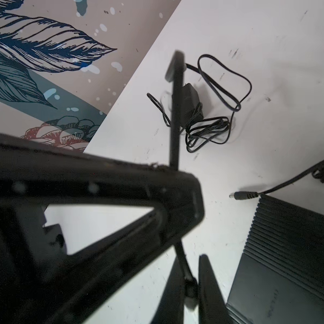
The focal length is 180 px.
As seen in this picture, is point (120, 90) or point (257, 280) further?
point (120, 90)

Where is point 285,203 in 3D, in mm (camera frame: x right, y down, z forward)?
(101, 32, 135)

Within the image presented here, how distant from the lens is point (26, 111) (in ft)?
1.47

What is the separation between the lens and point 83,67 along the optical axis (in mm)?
450

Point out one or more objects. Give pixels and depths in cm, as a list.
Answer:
- plug [190,290]: 7.7 cm
- coiled lead [208,128]: 23.5 cm

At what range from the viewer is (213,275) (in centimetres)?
7.6

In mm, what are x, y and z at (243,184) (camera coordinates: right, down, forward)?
(90, 23, 189)

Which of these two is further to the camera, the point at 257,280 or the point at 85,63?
the point at 85,63

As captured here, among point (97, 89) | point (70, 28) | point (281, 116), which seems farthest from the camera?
point (97, 89)

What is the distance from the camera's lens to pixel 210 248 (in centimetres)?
19.3

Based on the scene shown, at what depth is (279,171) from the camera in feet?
0.55

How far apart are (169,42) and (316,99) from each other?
314mm

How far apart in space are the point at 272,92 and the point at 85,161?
0.22 m

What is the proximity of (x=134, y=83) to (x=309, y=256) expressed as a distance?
1.349ft

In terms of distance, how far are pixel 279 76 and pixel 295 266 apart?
0.19 m

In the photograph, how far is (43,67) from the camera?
1.377 ft

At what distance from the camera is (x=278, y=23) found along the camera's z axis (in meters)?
0.22

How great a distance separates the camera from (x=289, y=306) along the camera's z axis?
117mm
